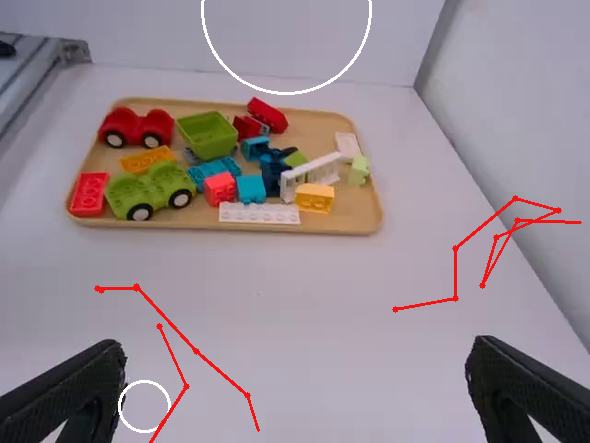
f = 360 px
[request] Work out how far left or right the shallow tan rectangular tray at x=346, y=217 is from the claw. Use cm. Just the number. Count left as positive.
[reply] -6.1
